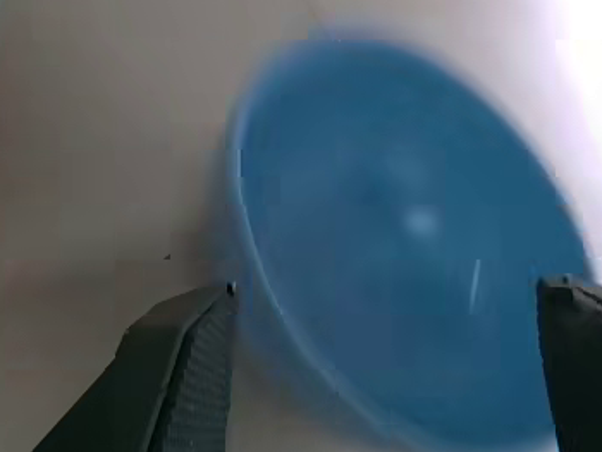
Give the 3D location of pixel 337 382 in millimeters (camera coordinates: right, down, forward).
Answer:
(8, 33, 144)

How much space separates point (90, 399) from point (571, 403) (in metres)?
0.059

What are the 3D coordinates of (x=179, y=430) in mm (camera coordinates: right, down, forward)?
(-12, 21, 69)

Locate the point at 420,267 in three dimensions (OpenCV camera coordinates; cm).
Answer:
(4.1, 1.4, 23.1)

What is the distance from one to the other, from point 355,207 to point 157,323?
153 millimetres

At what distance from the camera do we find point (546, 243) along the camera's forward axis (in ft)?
0.747

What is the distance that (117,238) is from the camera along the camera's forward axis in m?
0.178

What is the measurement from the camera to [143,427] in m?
0.065

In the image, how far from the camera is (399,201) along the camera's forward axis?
239 millimetres

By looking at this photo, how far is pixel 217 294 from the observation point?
93 millimetres

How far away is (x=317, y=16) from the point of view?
26.9 cm

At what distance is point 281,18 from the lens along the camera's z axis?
0.842 ft

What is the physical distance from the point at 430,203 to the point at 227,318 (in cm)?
15.7

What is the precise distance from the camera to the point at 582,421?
83mm

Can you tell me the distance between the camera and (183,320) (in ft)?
0.264
